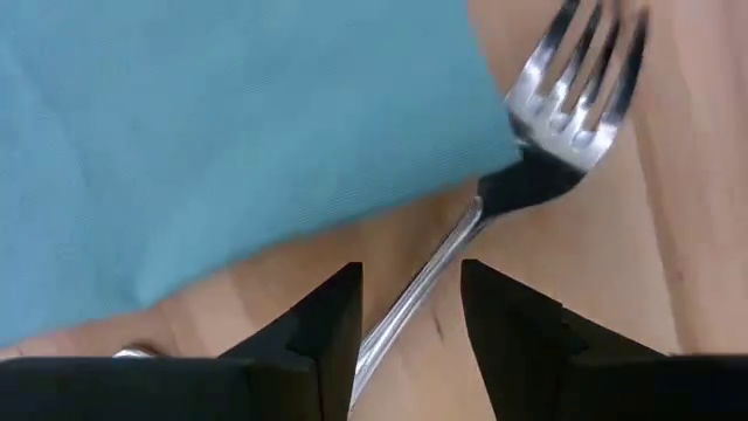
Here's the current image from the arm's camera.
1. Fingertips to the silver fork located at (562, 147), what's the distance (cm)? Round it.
roughly 6cm
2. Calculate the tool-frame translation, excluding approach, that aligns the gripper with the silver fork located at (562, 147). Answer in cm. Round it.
right 4cm / up 4cm
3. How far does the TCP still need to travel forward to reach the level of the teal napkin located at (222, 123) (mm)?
roughly 13mm
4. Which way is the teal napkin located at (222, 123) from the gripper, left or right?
left
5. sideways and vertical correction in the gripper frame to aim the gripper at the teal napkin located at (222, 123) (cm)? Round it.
left 5cm / up 4cm
